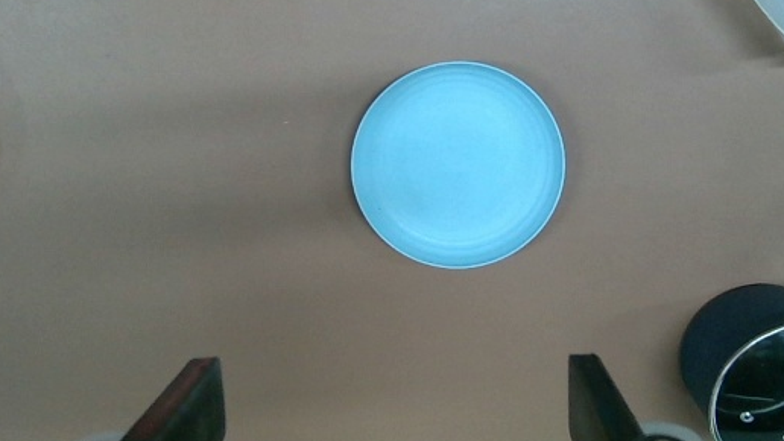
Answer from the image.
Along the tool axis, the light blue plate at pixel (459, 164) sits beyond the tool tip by 41 cm.
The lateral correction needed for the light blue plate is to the right.
